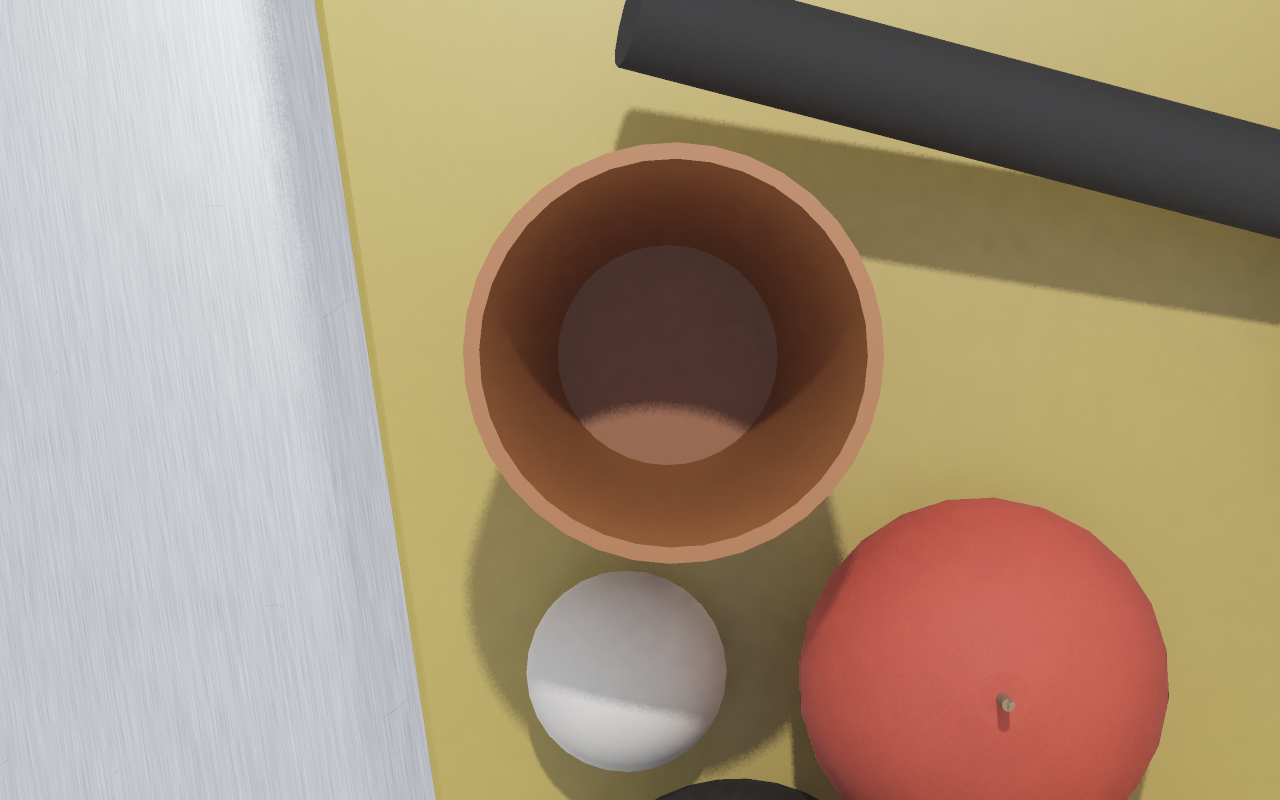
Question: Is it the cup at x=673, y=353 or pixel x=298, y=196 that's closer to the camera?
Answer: cup at x=673, y=353

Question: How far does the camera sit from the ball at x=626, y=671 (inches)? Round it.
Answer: 25

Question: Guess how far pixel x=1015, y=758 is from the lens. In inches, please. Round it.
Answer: 24

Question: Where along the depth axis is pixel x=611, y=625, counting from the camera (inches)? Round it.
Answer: 25

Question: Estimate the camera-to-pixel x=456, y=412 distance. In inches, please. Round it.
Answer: 27

